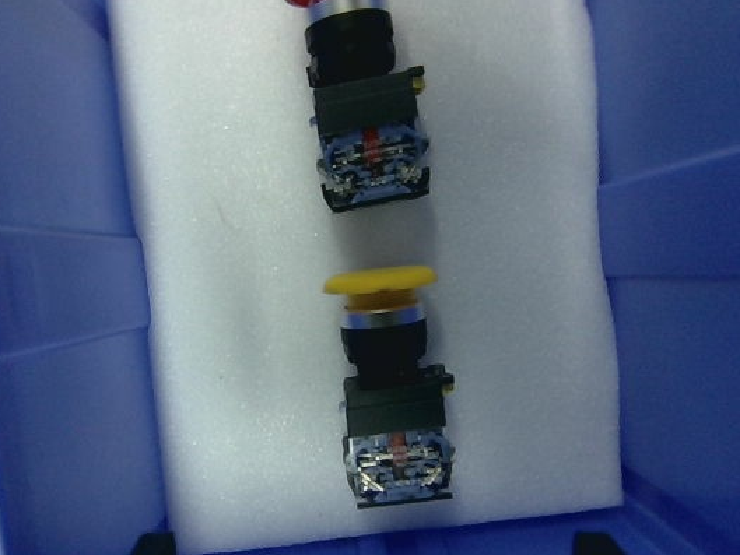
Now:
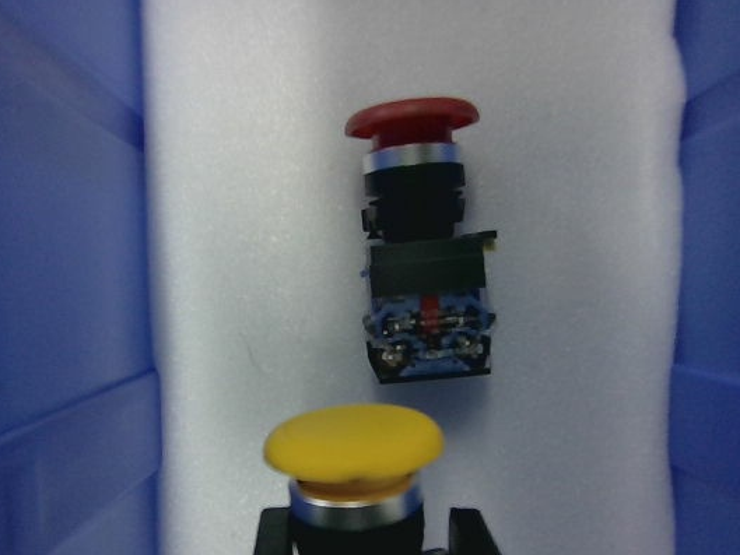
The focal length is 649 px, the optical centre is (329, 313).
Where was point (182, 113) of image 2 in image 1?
[140, 2]
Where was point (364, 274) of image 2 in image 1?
[312, 121]
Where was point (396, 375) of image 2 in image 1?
[347, 203]
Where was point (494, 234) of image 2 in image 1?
[421, 69]
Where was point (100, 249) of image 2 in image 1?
[75, 110]
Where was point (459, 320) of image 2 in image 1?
[398, 148]
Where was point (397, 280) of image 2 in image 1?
[340, 117]
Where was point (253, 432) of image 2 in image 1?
[231, 284]
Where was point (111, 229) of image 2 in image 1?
[84, 97]
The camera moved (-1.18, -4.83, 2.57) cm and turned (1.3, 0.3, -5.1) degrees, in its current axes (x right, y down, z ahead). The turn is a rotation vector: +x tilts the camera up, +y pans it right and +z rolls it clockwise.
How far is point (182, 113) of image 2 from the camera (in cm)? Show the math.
In image 1: (140, 2)
Lens distortion: small
Without the rotation = (140, 2) rotated by (-1.3, -0.3, 5.1) degrees = (166, 4)
Parallax in y = 4 - 113 = -109 px
Pixels from centre = 4 - 313 = -309 px
Depth = (focal length * move down - pixels from centre * move ahead) / parallax = (649 * (-4.83) - (-309) * 2.57) / (-109) = (-3134.67 - (-794.13)) / (-109) = -2340.54 / (-109) = 21.5 cm
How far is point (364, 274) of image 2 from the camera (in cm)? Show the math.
In image 1: (312, 121)
Lens distortion: small
Without the rotation = (312, 121) rotated by (-1.3, -0.3, 5.1) degrees = (325, 136)
Parallax in y = 136 - 274 = -138 px
Pixels from centre = 136 - 313 = -177 px
Depth = (focal length * move down - pixels from centre * move ahead) / parallax = (649 * (-4.83) - (-177) * 2.57) / (-138) = (-3134.67 - (-454.89)) / (-138) = -2679.78 / (-138) = 19.4 cm
